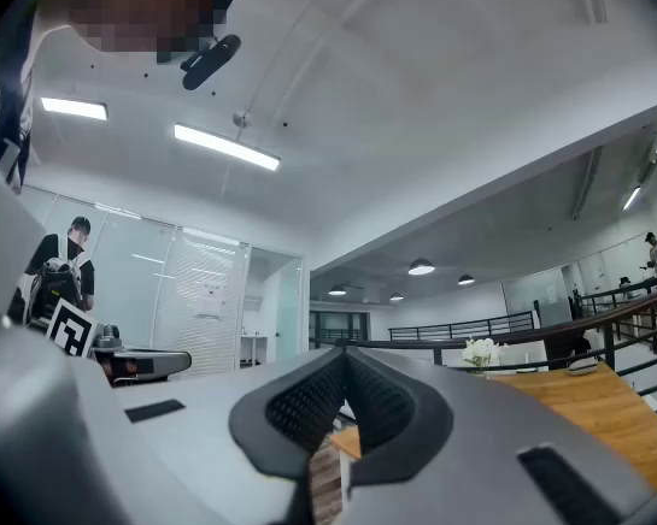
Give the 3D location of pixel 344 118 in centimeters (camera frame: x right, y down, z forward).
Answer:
(18.1, -197.1, 210.9)

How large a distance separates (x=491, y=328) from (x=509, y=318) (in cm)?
65.8

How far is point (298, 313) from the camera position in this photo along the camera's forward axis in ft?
9.60

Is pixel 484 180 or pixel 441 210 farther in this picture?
pixel 441 210

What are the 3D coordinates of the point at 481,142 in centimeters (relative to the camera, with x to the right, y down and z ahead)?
(135.7, -109.6, 114.2)

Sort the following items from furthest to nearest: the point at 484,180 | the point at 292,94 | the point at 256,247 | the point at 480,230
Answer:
1. the point at 480,230
2. the point at 256,247
3. the point at 292,94
4. the point at 484,180

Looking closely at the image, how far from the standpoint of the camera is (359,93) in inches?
69.74

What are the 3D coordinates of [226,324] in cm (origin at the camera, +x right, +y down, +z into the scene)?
(-144.3, 86.3, 234.2)

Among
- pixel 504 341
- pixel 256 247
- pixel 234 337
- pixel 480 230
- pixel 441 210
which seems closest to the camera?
pixel 504 341

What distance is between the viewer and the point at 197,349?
6.807 feet

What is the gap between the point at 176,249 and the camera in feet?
7.36

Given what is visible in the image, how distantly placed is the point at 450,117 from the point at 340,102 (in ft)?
4.45

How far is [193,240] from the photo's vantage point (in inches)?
94.71

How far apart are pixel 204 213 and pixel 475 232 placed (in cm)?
589.8

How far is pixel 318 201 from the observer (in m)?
3.58

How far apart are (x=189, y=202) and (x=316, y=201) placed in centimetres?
229.3

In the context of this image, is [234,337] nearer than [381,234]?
No

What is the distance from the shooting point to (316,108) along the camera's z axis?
78.97 inches

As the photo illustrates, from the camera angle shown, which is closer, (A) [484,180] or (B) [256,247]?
(A) [484,180]

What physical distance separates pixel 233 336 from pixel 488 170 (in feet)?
11.34

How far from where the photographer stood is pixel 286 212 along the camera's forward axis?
3408 millimetres

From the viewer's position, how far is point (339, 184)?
308.0 centimetres

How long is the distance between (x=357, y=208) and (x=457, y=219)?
2.67m
